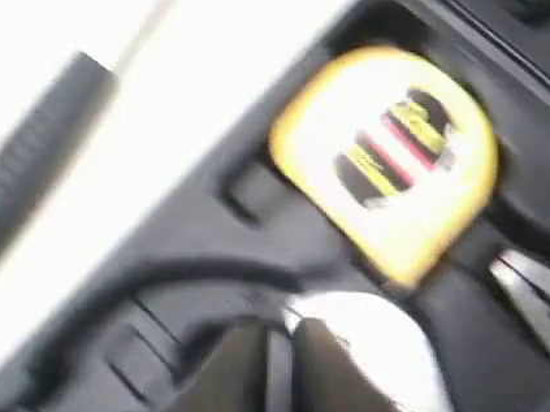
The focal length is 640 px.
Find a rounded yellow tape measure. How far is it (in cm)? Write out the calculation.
Position in the image: (384, 139)
Endpoints: (317, 75), (467, 225)
Apparent size = sqrt((467 - 317)**2 + (225 - 75)**2) = 212 px
Actual size ~ 6.7 cm
Depth = focal length * actual size / apparent size = 640 * 6.7 / 212 = 20.2 cm
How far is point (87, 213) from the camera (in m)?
0.236
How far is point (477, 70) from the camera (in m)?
0.200
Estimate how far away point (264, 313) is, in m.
0.199
